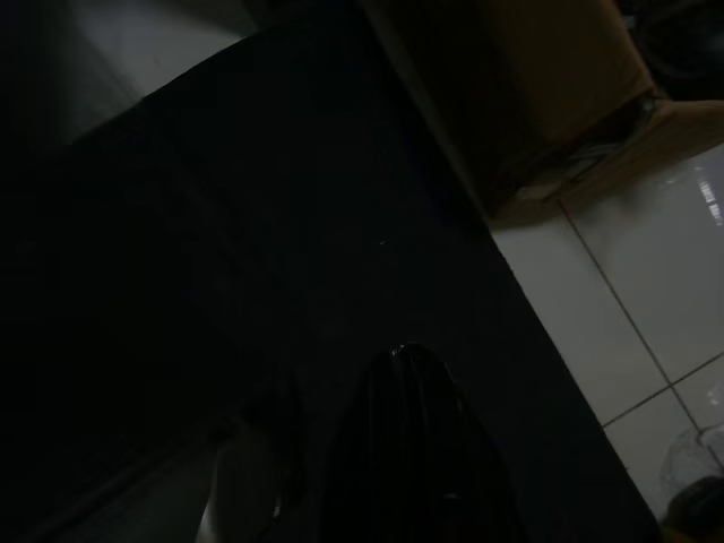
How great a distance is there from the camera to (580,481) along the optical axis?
0.594m

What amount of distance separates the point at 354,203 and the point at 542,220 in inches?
10.26

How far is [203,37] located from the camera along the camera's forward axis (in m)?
0.613

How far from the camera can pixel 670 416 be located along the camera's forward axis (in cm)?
61.2

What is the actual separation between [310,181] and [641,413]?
544 millimetres

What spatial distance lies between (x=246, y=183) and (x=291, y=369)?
0.831 feet

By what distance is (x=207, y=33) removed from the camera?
61.3 centimetres

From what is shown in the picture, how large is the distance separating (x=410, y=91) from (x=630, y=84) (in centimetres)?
34.9

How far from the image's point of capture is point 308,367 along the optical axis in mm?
594

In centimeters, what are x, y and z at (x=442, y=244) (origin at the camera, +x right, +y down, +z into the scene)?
(10.8, -2.9, 61.8)

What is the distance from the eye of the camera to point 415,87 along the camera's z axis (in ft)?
2.030

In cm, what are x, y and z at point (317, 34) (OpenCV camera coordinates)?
(-6.2, -31.8, 62.1)

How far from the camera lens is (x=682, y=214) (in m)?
0.637

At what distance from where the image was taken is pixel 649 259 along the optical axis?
0.631 metres

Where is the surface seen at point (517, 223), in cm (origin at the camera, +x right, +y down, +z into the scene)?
(21.3, -5.9, 62.8)

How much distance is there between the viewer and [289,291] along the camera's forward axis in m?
0.607

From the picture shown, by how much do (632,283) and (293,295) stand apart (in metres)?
0.466

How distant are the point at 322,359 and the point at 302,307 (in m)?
0.073
